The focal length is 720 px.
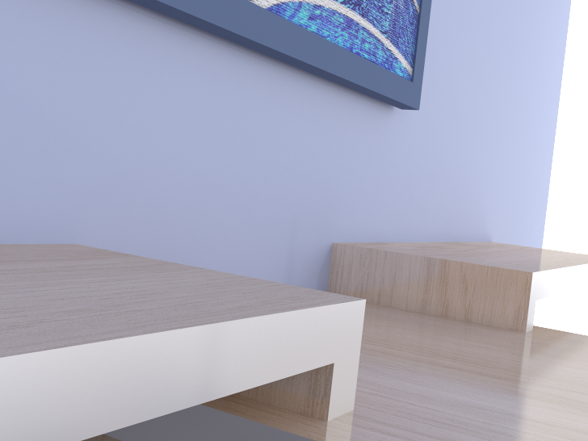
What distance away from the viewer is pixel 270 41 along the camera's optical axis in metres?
1.24

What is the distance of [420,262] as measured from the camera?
5.11ft

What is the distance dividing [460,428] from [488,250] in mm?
1385

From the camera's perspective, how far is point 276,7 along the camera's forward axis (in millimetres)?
1253

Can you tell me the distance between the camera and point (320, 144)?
1.57m

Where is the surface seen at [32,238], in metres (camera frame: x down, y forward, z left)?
(0.02, 0.96, 0.35)

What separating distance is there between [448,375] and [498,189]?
6.27 ft

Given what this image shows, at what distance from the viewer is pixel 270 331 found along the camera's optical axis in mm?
624

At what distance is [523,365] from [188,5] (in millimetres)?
752

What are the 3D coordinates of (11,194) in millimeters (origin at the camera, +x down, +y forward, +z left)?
(-34, 924, 362)

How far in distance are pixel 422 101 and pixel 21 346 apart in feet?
5.71

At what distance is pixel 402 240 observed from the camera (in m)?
2.02

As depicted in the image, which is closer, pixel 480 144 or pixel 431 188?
pixel 431 188

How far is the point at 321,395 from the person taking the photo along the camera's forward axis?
740mm

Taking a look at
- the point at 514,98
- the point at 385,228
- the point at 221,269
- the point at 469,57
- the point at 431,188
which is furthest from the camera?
the point at 514,98

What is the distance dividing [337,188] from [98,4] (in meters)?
0.79

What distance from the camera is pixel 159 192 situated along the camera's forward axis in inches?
45.6

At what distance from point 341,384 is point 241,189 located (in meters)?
0.65

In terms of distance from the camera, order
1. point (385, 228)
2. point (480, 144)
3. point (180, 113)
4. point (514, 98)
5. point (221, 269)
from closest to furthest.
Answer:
point (180, 113) → point (221, 269) → point (385, 228) → point (480, 144) → point (514, 98)

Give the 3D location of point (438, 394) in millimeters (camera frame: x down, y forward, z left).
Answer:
(215, 888, -179)

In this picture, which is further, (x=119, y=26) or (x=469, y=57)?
(x=469, y=57)

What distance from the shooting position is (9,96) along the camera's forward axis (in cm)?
90
